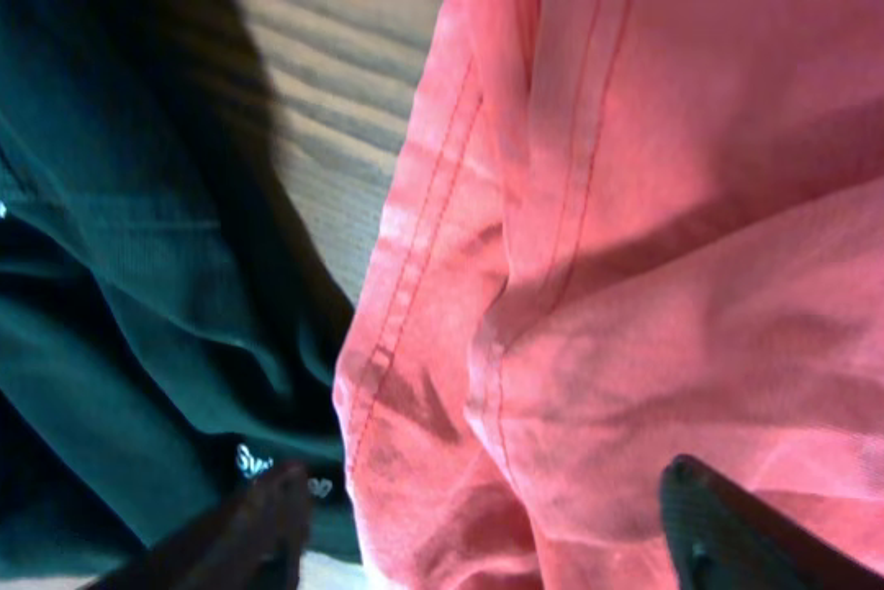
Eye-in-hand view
[request] Left or right of the gripper: the black garment at (149, 344)?
[reply] left
[request] how far till the fingertips are even with the black garment at (149, 344)
[reply] about 2.8 inches
